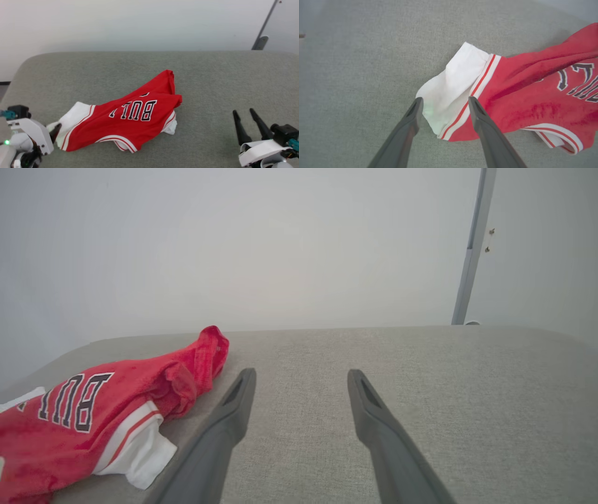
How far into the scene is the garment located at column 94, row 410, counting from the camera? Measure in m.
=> 0.213 meters
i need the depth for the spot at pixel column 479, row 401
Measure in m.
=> 0.238 meters
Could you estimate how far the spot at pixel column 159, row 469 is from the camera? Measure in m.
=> 0.216 meters
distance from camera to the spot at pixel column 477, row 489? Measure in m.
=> 0.171 meters
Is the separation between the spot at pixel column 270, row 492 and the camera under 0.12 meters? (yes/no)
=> no
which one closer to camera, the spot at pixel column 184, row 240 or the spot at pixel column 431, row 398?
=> the spot at pixel column 431, row 398
